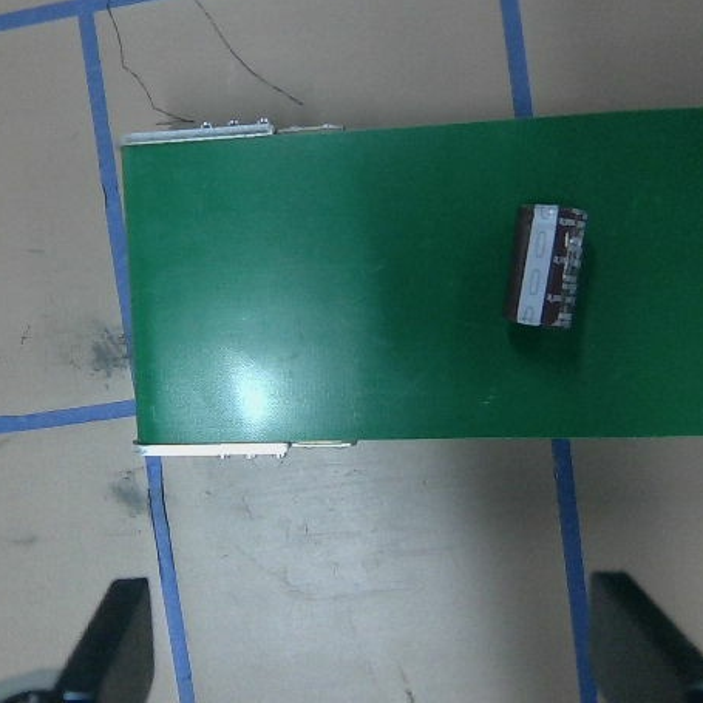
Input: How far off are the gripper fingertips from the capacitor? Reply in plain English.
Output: The Euclidean distance from the gripper fingertips to the capacitor is 19.3 cm.
